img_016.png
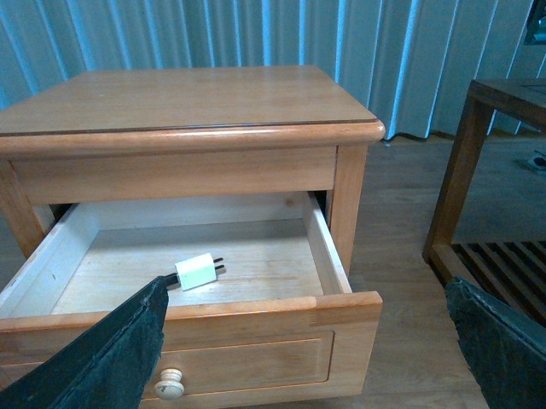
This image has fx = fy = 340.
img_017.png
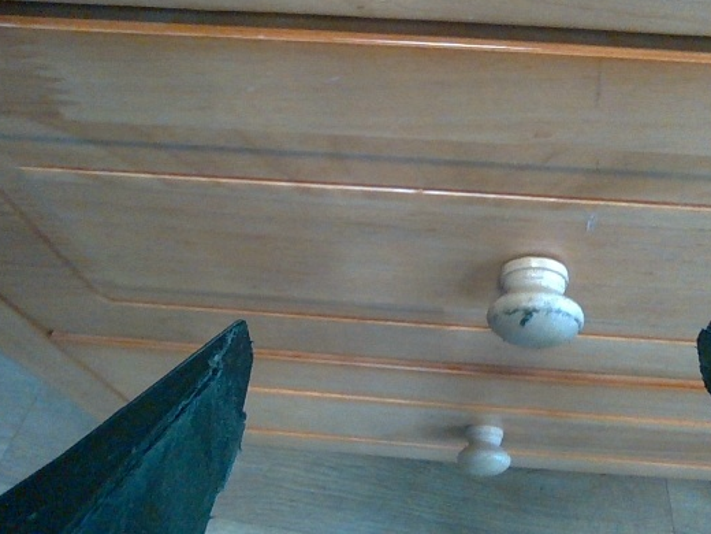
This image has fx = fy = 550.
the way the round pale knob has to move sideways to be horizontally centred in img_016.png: right.
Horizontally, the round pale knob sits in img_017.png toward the right.
